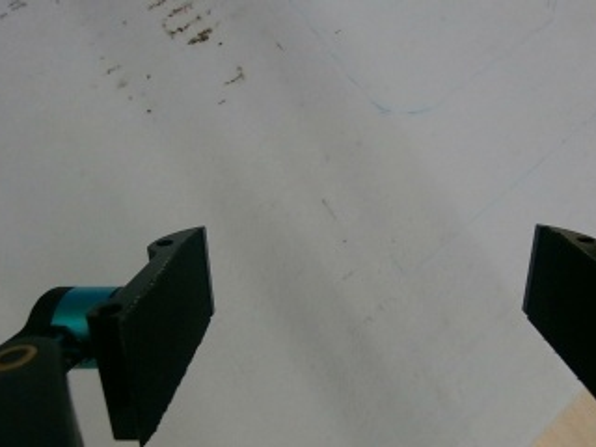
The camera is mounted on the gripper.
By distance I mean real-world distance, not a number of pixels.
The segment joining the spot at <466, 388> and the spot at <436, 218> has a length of 10.2 cm.
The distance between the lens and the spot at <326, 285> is 23.4 cm.
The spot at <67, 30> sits 24.4 cm from the camera.
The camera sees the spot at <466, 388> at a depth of 23.2 cm.
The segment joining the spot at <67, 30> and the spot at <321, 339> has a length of 23.2 cm.
